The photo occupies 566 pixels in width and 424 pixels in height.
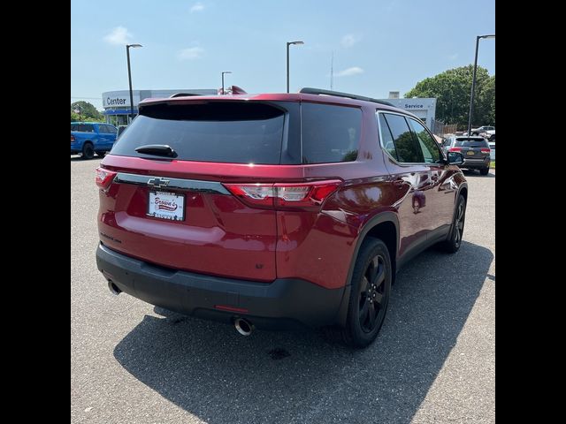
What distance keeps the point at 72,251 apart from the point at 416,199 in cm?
428

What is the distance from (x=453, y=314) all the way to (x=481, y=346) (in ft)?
1.86

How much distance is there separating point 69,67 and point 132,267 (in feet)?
4.35

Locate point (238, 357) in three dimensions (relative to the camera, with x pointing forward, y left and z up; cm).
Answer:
(294, 32, -103)

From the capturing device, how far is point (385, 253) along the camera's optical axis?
315cm

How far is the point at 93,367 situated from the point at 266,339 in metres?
1.22

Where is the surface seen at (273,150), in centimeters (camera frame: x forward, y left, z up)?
(232, 5, 34)

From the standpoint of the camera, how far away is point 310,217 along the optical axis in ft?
7.52

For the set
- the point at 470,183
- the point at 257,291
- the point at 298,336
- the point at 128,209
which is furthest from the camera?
the point at 470,183

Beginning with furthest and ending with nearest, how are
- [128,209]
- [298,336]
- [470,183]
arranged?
1. [470,183]
2. [298,336]
3. [128,209]

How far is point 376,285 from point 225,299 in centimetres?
129

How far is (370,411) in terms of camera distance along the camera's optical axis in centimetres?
237

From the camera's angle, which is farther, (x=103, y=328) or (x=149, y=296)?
(x=103, y=328)

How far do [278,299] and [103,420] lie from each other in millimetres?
1171

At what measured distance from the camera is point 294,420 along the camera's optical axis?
7.52 ft

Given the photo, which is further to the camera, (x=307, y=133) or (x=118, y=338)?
(x=118, y=338)

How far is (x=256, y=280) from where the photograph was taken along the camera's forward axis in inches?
91.1

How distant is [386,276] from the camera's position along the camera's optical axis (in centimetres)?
321

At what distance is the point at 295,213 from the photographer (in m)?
2.25

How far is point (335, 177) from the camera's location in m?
2.49

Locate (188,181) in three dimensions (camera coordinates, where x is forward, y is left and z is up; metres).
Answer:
(2.40, 0.54, 0.18)

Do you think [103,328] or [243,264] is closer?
[243,264]

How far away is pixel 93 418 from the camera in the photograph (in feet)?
7.57
